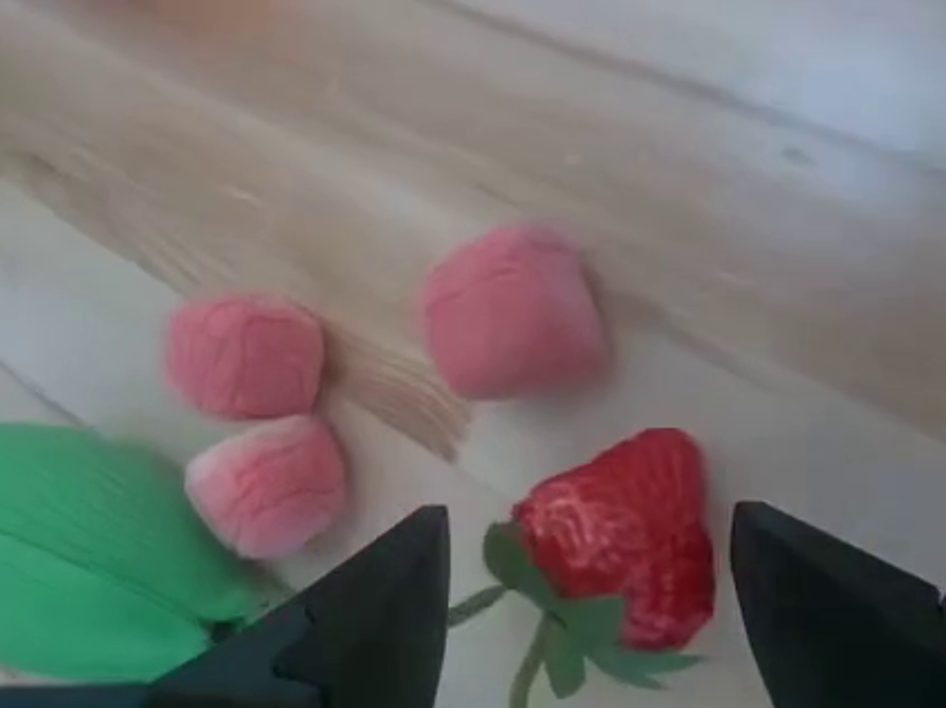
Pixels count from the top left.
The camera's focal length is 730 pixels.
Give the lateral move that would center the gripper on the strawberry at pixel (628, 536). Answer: right 0.004 meters
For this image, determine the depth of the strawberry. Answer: approximately 0.099 meters
